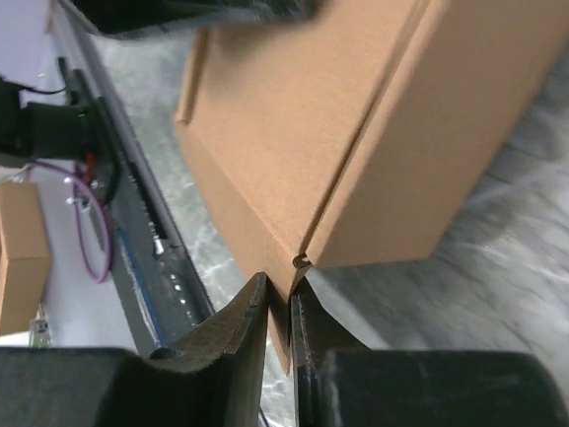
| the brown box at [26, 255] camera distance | 649 mm |
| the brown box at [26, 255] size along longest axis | 296 mm |
